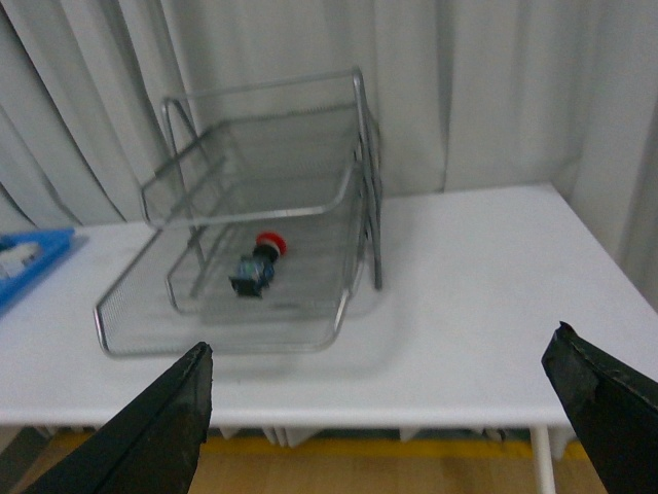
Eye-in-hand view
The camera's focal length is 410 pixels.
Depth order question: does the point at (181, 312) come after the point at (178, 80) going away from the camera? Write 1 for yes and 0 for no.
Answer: 0
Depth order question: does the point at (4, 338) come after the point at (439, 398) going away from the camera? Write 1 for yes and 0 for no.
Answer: 1
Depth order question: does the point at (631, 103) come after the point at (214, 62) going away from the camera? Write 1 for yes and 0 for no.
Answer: 0
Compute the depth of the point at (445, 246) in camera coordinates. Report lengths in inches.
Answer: About 24.2 inches.
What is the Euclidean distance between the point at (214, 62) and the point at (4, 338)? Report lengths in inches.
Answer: About 20.8 inches.
